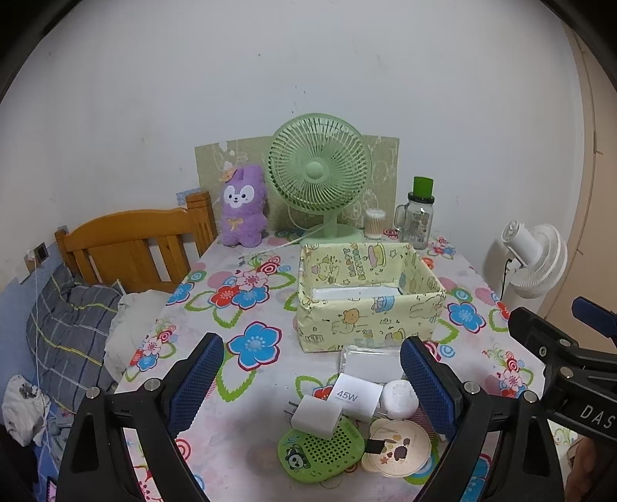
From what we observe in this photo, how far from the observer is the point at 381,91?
501 mm

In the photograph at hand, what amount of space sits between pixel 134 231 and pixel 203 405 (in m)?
0.723

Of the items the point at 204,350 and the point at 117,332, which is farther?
the point at 117,332

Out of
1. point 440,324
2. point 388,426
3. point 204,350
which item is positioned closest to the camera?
point 204,350

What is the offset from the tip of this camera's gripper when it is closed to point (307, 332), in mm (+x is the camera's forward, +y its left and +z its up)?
(167, 4, -45)

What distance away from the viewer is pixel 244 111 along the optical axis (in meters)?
0.535

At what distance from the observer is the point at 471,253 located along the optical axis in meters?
0.760

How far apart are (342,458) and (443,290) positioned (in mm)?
242

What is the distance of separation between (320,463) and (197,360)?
0.201 meters

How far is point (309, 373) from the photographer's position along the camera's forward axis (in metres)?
0.300

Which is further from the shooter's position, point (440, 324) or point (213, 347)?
point (440, 324)

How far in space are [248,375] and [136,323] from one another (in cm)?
36.4

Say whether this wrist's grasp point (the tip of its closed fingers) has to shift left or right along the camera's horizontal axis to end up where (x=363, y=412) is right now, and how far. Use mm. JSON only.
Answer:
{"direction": "right", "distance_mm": 58}

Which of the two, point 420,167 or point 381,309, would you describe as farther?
point 420,167

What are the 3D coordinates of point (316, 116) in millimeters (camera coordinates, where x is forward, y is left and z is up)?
(380, -11, 290)

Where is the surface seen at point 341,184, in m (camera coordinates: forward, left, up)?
(0.439, -0.059, 0.166)

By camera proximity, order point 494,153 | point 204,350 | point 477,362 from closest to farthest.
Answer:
point 204,350 < point 477,362 < point 494,153

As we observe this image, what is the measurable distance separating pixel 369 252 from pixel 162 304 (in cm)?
50.6

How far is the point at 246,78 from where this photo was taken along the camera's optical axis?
0.480 m

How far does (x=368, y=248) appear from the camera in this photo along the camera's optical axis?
0.405 meters

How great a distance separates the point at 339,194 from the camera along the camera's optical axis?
45.7 cm

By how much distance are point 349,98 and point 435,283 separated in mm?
537

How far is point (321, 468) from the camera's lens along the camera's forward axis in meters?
0.180

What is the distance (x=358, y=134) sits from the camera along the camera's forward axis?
39.1 cm

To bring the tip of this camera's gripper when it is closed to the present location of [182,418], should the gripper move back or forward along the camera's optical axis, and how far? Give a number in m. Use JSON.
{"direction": "back", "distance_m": 0.066}

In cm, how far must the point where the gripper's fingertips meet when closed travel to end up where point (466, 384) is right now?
8.6

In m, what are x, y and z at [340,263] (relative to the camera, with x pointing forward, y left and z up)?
(0.414, -0.051, 0.012)
